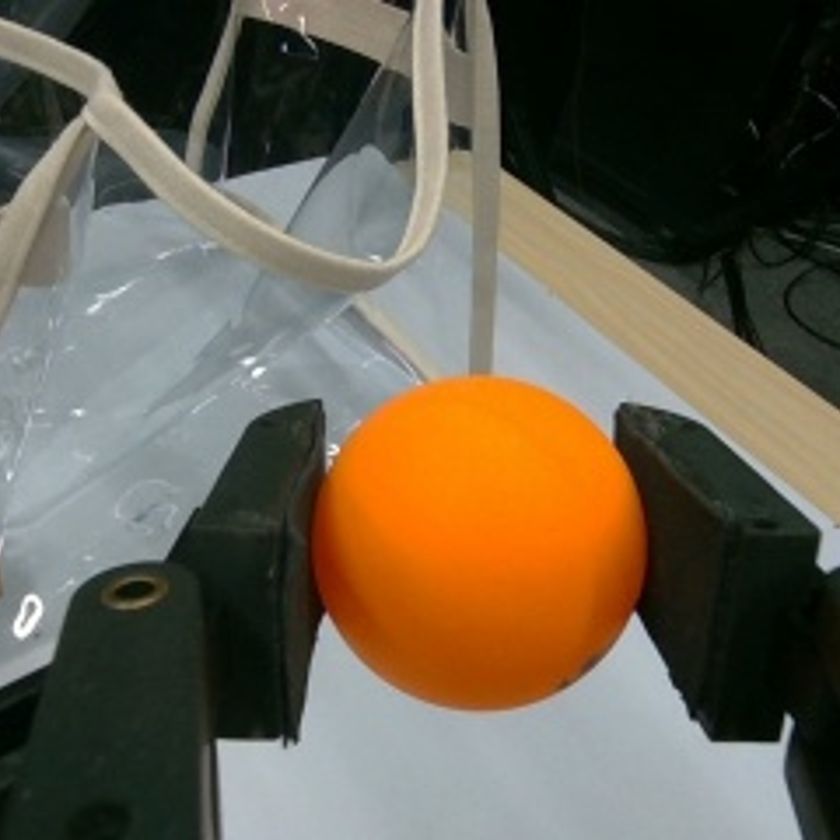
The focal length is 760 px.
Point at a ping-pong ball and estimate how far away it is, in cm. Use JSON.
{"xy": [477, 523], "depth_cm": 8.2}
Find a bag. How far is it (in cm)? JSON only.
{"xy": [85, 197], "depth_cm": 20.7}
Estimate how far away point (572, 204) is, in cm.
170.7
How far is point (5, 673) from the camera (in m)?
0.272
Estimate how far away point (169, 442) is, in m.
0.353
